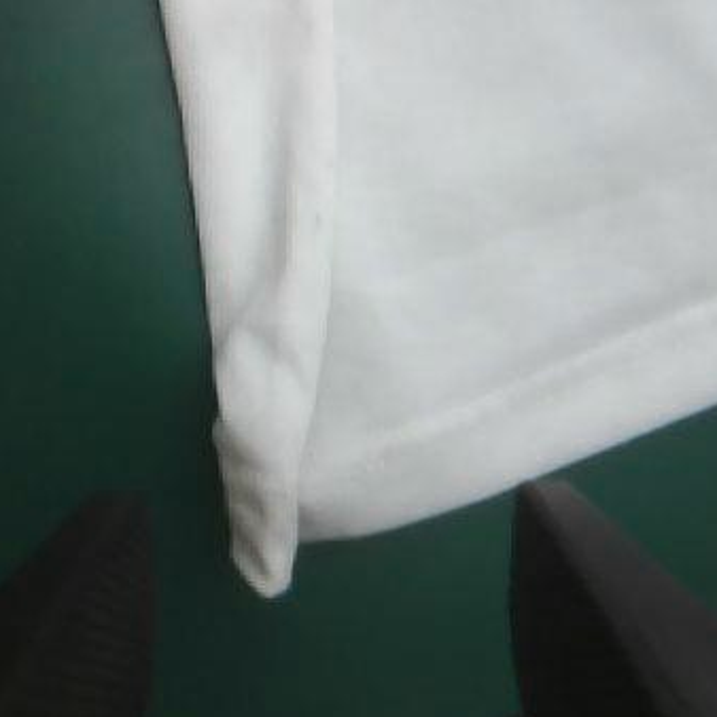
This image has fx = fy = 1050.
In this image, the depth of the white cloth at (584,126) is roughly 22.3 cm.
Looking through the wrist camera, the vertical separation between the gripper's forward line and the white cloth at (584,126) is 2.5 cm up.
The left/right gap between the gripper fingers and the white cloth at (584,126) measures 5.5 cm to the right.
